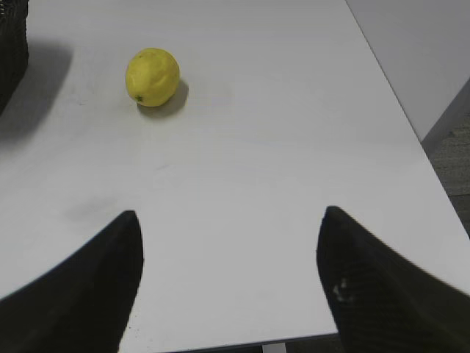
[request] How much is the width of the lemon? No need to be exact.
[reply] 61 millimetres.
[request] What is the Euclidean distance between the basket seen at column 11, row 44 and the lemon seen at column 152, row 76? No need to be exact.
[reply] 159 millimetres.
